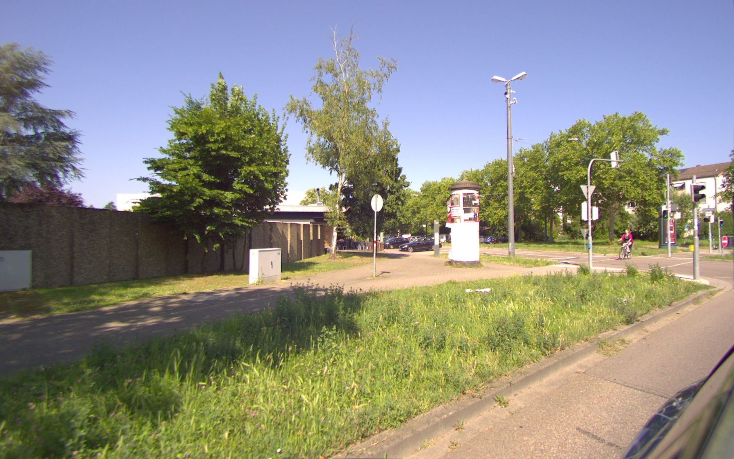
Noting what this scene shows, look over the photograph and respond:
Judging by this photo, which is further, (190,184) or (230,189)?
(230,189)

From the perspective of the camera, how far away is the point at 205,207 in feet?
41.6

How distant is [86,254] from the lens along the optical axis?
1211 cm

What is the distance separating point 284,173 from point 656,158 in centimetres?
4682

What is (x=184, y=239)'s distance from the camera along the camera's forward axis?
50.6ft

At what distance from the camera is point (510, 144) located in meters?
22.7

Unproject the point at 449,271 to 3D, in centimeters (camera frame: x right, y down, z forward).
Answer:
(366, 188, 1602)

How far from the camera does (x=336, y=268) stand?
16883mm

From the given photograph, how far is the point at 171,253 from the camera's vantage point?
1485 cm

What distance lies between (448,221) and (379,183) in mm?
8771

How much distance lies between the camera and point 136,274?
44.7 ft

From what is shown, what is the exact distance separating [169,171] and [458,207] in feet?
43.1

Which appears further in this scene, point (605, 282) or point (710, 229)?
point (710, 229)

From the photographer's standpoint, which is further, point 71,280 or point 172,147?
point 172,147

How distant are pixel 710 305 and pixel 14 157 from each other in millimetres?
39960

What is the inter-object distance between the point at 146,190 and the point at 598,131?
5032 centimetres

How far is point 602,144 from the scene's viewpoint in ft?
149

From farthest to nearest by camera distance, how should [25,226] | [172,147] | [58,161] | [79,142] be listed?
[79,142] > [58,161] > [172,147] > [25,226]

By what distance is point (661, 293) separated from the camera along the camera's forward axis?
731 centimetres

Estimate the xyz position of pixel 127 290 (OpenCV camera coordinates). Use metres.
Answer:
(-6.15, 1.65, 9.94)

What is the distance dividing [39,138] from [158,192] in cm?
3555

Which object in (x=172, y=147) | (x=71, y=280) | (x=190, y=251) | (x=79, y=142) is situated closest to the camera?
(x=71, y=280)

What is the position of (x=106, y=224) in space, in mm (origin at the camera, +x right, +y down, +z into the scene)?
(-8519, -14, 12632)
